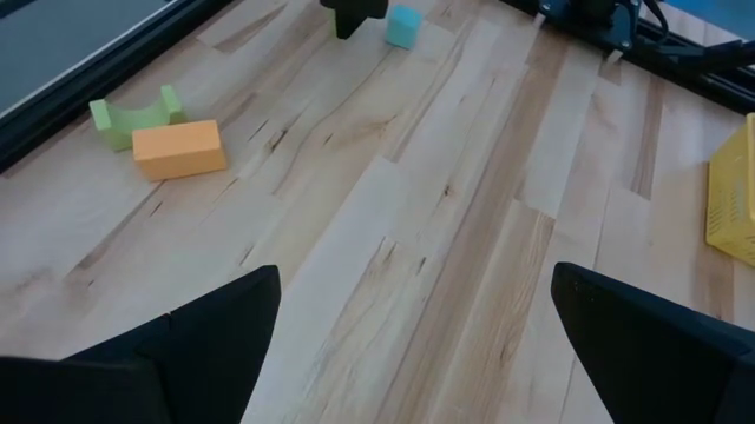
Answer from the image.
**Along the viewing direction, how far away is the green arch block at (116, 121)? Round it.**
12 inches

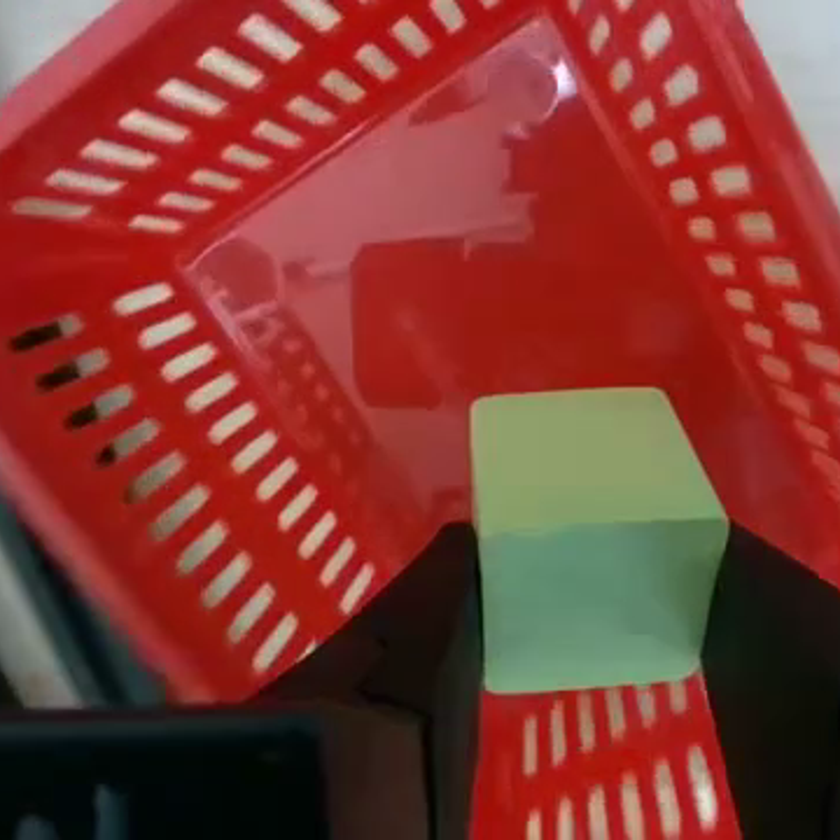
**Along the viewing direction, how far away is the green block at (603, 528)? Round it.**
3 inches

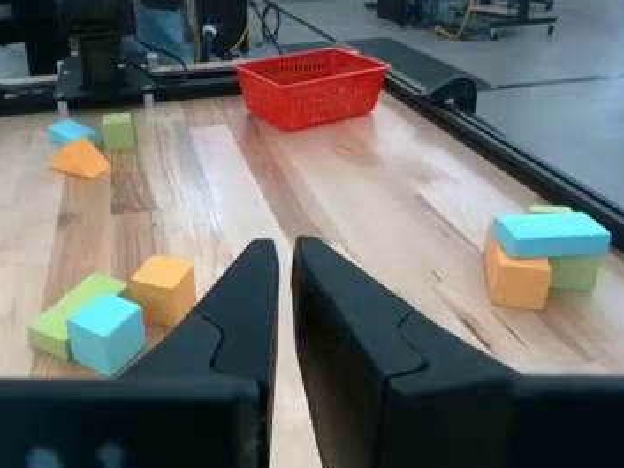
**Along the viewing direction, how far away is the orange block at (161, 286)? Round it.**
13 inches

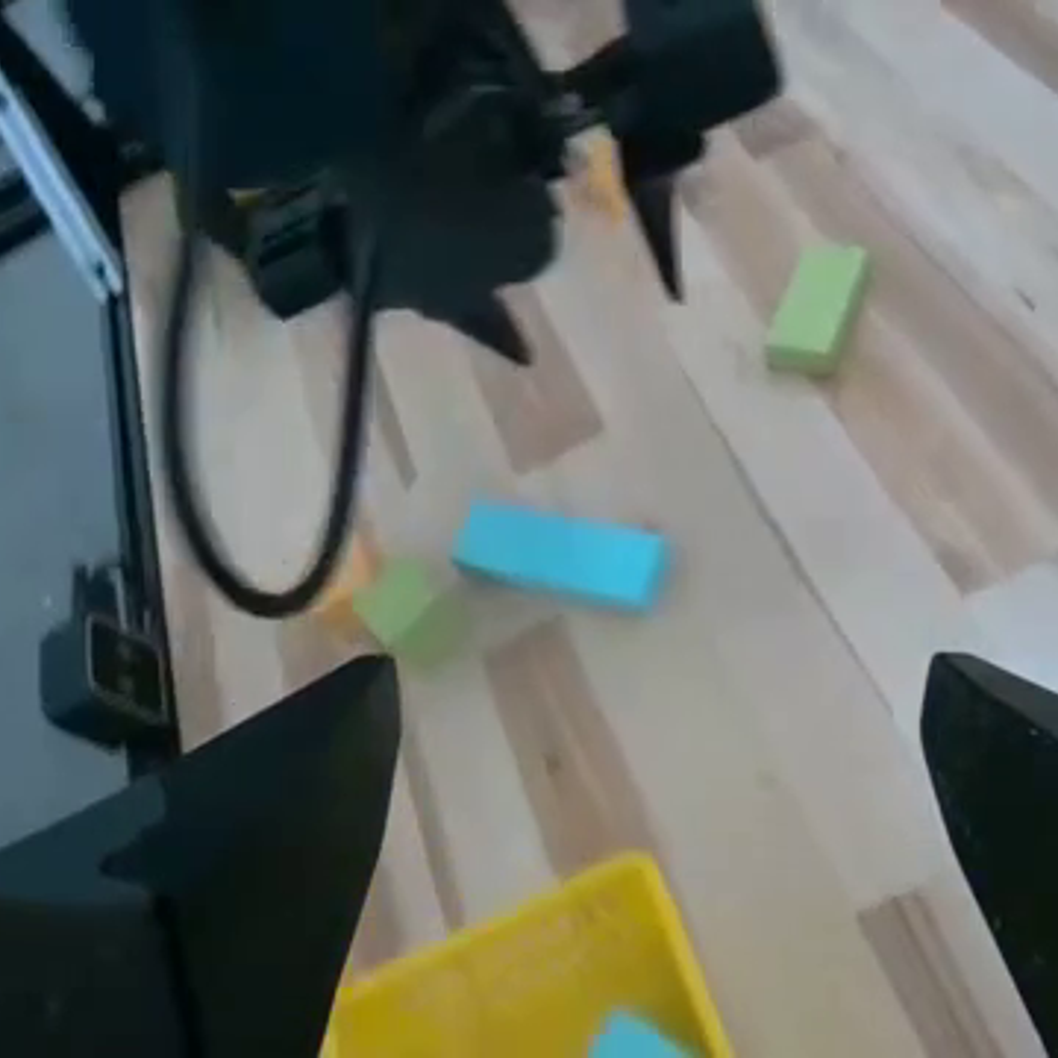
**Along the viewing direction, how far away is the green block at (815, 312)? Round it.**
16 inches

